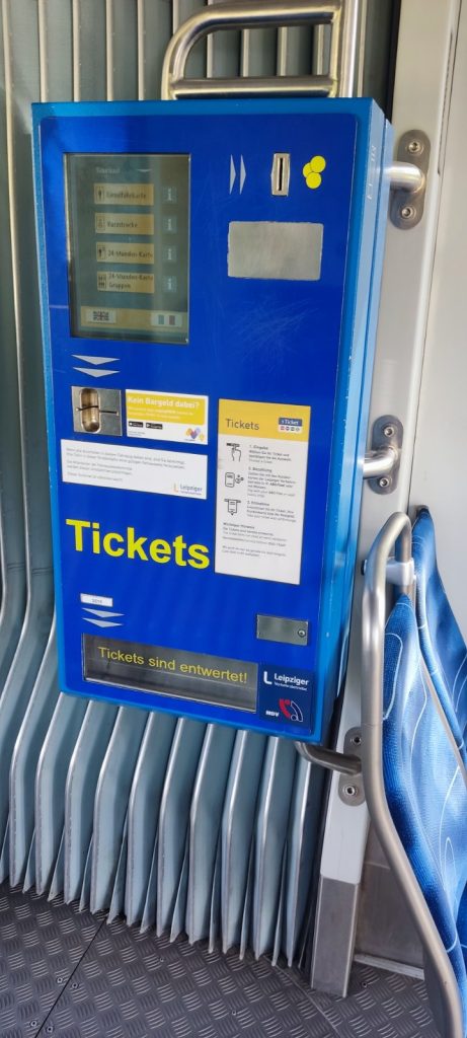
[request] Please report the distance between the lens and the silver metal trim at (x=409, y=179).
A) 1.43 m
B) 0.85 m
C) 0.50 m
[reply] A) 1.43 m
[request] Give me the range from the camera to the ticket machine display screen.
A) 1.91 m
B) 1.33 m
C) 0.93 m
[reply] B) 1.33 m
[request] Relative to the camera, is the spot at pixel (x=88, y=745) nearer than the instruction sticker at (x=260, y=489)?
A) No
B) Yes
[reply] A) No
